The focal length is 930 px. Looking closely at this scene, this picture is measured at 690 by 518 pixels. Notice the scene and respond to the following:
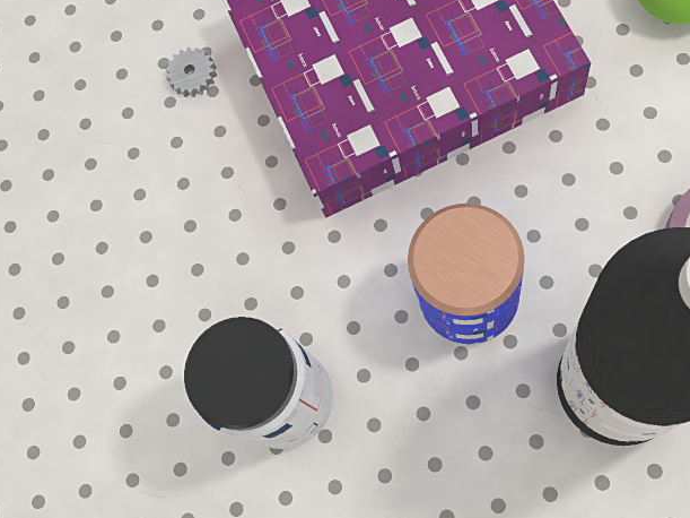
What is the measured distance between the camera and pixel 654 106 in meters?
0.71

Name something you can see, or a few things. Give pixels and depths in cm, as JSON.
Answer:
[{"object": "bottle", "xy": [669, 336], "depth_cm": 39.5}, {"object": "box", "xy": [402, 72], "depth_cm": 68.4}, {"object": "gear", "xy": [188, 65], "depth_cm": 76.5}, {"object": "can", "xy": [466, 272], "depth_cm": 58.1}]

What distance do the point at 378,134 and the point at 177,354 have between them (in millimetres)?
226

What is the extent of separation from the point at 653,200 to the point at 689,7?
14.3 cm

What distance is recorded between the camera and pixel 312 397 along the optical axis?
1.980 feet

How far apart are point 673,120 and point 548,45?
11.7 centimetres

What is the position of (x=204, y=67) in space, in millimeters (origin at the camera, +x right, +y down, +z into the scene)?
(-115, -157, 762)

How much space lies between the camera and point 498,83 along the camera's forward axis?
67.0cm

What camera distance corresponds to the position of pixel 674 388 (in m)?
0.41

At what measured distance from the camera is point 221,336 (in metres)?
0.57

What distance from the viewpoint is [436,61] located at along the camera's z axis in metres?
0.68

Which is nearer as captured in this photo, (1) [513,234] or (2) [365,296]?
(1) [513,234]

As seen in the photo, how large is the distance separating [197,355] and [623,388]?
0.26m

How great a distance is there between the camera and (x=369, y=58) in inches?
27.21

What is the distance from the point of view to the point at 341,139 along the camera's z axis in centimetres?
67.7

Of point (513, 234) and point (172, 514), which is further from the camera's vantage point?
point (172, 514)

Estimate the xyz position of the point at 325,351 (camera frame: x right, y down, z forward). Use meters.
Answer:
(-0.014, 0.069, 0.694)
